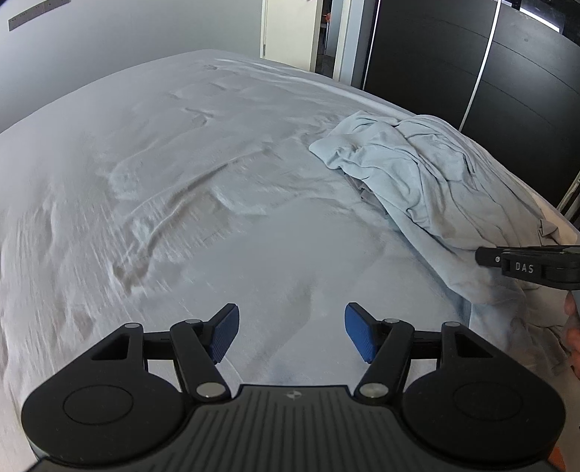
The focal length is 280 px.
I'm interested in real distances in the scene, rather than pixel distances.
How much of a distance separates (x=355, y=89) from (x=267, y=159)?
44.3cm

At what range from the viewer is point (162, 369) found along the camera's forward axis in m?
0.189

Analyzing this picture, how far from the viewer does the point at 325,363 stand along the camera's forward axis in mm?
215

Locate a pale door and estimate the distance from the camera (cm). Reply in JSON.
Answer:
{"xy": [287, 28], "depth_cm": 155.6}

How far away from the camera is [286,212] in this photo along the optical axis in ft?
1.085

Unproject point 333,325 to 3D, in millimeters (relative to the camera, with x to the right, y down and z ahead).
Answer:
(39, 81, 238)

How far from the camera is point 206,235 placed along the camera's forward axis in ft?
0.982

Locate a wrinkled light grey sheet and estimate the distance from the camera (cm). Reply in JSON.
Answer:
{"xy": [161, 188], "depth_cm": 34.5}

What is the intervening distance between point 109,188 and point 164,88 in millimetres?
433

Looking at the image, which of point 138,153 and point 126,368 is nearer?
point 126,368

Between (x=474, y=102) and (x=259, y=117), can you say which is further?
(x=474, y=102)

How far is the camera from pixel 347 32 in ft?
4.475

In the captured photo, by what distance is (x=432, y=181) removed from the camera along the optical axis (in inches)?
12.16

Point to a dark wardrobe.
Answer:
(515, 87)

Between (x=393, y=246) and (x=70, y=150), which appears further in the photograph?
(x=70, y=150)

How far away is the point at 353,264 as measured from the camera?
0.285 m

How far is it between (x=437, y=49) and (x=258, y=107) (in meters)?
1.222

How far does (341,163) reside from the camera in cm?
38.7

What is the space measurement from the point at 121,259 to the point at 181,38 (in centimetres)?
193.7

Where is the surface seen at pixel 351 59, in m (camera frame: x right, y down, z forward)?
(0.387, -1.133, 1.484)
